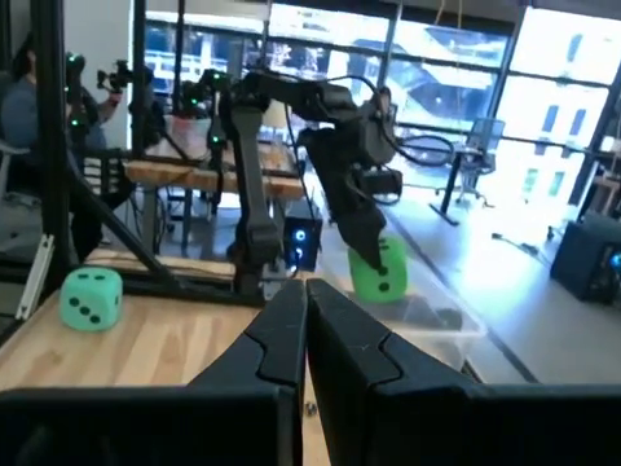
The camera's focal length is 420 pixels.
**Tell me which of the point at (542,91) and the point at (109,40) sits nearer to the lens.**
The point at (109,40)

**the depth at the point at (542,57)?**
15.8 feet

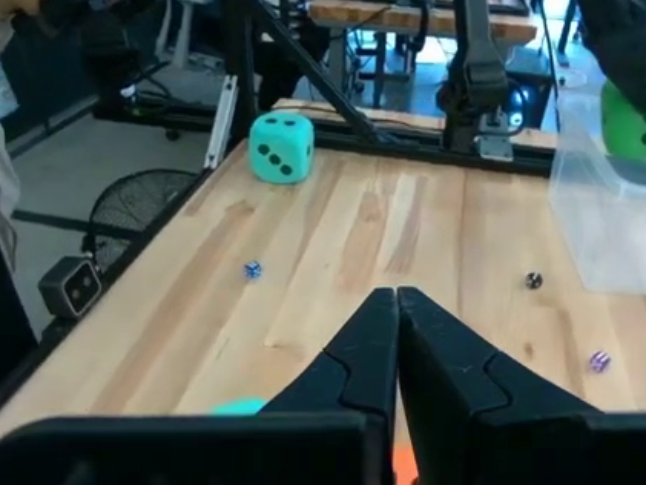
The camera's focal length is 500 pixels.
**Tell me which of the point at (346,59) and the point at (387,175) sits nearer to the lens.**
The point at (387,175)

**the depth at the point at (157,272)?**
1.9 feet

